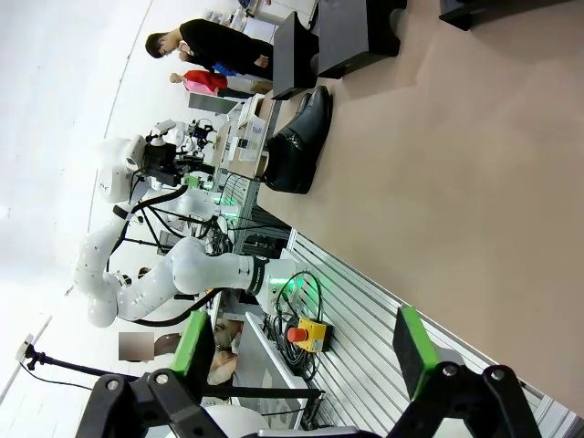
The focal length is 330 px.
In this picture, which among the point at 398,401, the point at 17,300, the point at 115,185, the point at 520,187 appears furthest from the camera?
the point at 17,300

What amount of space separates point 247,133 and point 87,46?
159.23 inches

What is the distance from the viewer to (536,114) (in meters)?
0.264

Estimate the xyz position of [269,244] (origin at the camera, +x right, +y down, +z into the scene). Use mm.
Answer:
(-158, 128, 2262)

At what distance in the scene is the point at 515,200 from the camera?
0.927 ft

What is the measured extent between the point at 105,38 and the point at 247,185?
4.170 m

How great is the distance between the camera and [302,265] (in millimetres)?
1039

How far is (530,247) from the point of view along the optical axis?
0.257 metres

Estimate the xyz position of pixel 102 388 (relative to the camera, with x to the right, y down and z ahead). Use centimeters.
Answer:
(-6.0, 5.2, 8.4)

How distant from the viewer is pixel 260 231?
212.6 cm

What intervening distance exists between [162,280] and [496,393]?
3.083ft

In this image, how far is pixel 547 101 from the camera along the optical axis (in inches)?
9.83

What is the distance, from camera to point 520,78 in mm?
282

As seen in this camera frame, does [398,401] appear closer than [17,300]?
Yes

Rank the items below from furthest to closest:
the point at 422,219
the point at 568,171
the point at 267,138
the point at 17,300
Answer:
the point at 17,300
the point at 267,138
the point at 422,219
the point at 568,171

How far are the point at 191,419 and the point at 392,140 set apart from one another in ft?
1.654

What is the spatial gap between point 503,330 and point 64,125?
5377 millimetres

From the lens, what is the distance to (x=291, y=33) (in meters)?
0.840

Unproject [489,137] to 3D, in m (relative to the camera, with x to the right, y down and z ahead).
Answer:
(0.226, -0.101, 0.323)

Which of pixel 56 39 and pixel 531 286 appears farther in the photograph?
pixel 56 39

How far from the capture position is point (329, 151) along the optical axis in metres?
0.714

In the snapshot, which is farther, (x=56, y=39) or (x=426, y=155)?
(x=56, y=39)

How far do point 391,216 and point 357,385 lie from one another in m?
0.411
